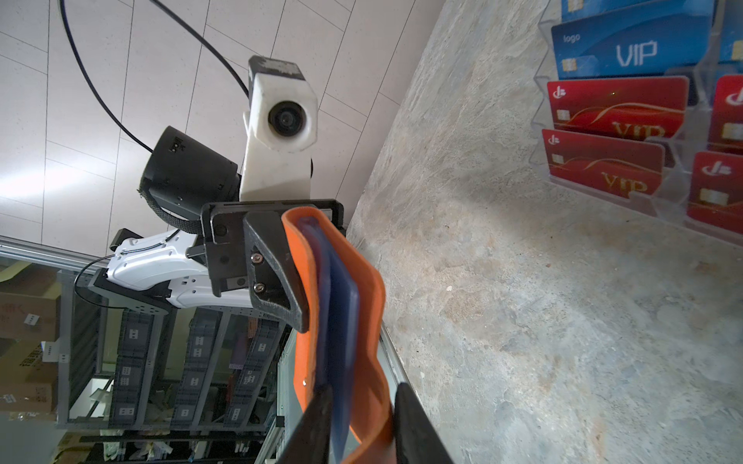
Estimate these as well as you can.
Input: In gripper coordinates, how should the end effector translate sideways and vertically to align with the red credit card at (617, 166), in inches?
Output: right by 7.3in, then up by 2.1in
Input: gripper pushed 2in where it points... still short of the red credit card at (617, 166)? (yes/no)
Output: yes
